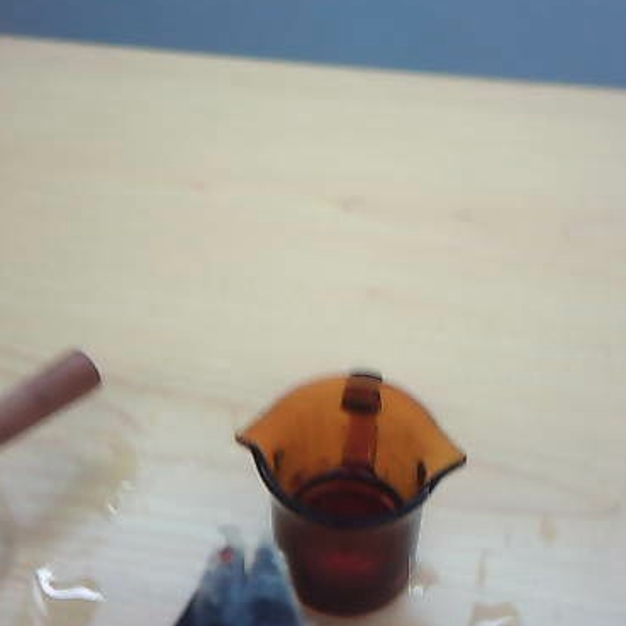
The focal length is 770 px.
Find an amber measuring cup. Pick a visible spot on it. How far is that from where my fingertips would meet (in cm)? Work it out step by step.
Where the fingertips would meet: at (249, 560), depth ≈ 9.6 cm
Amber measuring cup: at (352, 457), depth ≈ 28.3 cm
Ahead = object depth - fingertip depth = 28.3 - 9.6 = 18.7 cm
Right of the fingertips ≈ 2.0 cm
Down from the fingertips ≈ 3.5 cm
Total distance = √(ahead² + right² + down²) = √(18.7² + 2.0² + 3.5²) = 19.1 cm
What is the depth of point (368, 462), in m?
0.281
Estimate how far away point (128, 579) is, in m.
0.270
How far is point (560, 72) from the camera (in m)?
0.583
